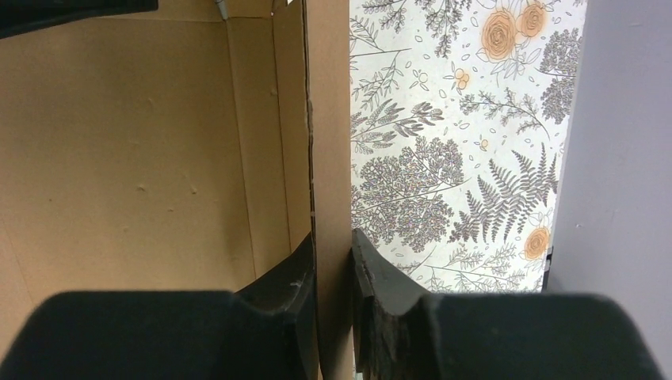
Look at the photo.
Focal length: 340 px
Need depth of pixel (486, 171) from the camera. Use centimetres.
33.1 centimetres or so.
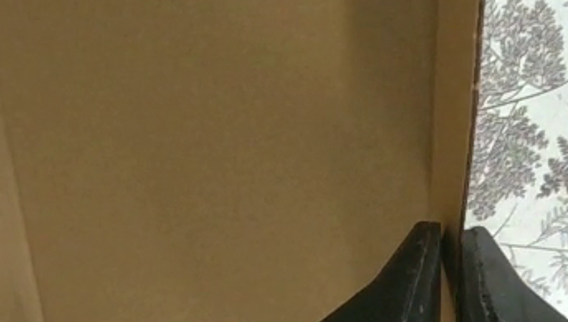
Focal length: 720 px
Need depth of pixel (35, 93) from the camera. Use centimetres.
21.4 centimetres or so.
